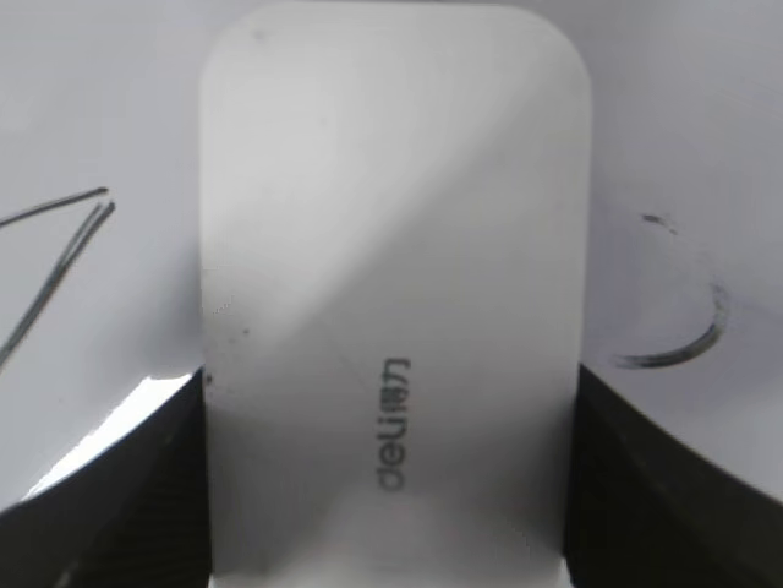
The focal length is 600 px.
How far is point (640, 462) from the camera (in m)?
0.080
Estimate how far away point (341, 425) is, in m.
0.098
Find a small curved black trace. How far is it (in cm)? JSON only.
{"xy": [684, 354], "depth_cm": 14.4}
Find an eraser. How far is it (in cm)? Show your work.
Location: (389, 244)
Edge pixels: (201, 294), (584, 294)
Size in the image = 584 − 201 = 383 px
Real size ≈ 6.2 cm
Depth = focal length × real size ÷ size in the image = 600 × 6.2 ÷ 383 = 9.7 cm
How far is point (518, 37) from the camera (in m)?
0.093
